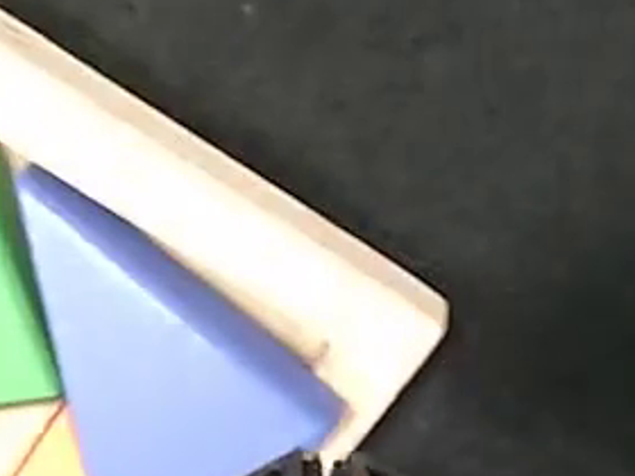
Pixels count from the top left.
<question>What's the depth of the wooden tray at pixel column 275, row 261 in this frame (cm)? Leave out the unit.</question>
<answer>12.9</answer>
<question>What's the depth to the purple triangle at pixel column 168, row 384 (cm)? Leave out the unit.</question>
<answer>12.8</answer>
<question>Let me know the depth of point column 497, row 449. Measure in cm. Leave out the unit.</question>
<answer>14.3</answer>
<question>Any idea how far the purple triangle at pixel column 168, row 384 is from the wooden tray at pixel column 275, row 261 (cm)? Leave out the unit.</question>
<answer>2.0</answer>
<question>I want to know how far point column 506, row 261 is from the camera. Measure in cm. Leave out the unit.</question>
<answer>13.1</answer>
<question>Let me check the distance from point column 606, row 225 to point column 506, row 261. Measure in cm. Leave out the unit.</question>
<answer>1.3</answer>
<question>From the camera, how far is point column 395, row 463 (cm)? Leave out the unit.</question>
<answer>14.6</answer>
